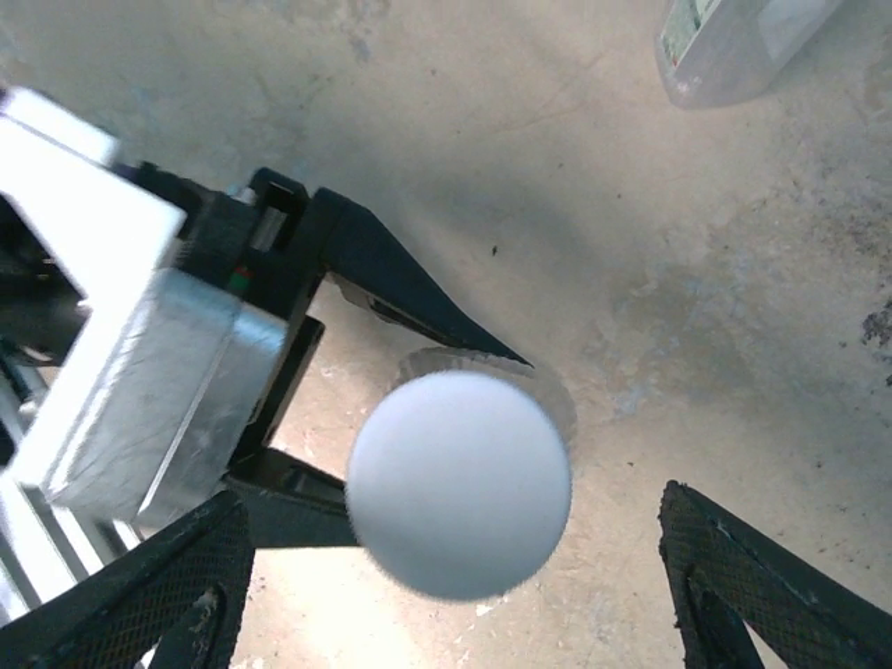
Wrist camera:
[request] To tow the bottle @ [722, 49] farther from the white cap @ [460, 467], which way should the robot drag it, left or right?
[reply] right
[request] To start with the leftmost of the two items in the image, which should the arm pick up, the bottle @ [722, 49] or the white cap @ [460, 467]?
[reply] the white cap
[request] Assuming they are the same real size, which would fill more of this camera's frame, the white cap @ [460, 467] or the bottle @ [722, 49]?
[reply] the white cap
